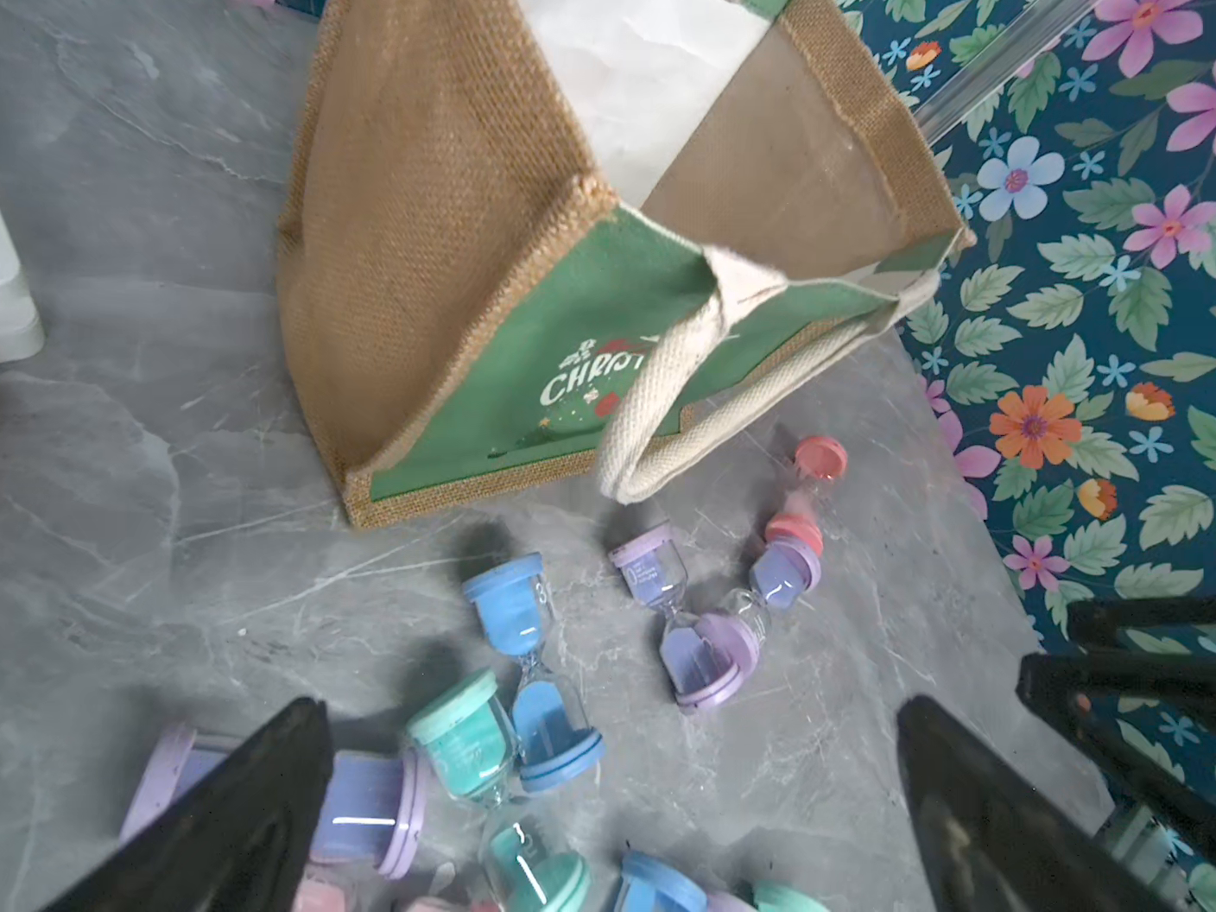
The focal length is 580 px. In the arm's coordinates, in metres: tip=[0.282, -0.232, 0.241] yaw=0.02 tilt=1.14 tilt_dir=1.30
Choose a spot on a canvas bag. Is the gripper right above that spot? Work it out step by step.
Canvas bag: at (716, 190)
Where the gripper would land: (366, 776)
Gap right in the image ≈ 0.134 m
Gap up in the image ≈ 0.320 m
Image right, in the arm's axes = (cos(yaw), sin(yaw)) = (cos(0.02), sin(0.02)) = (1.000, 0.020)
Image up, in the arm's axes = (-sin(yaw), cos(yaw)) = (-0.020, 1.000)
Move = gap right × image right + gap up × image up = 0.134 × (1.000, 0.020) + 0.320 × (-0.020, 1.000) = (0.128, 0.323) m
Target = tip + move = (0.282, -0.232) + (0.128, 0.323) = (0.410, 0.091) m
Length of the move = √(0.128² + 0.323²) = 0.347 m
Lined up (within 0.02 m)? 0.347 ≥ 0.02, so no
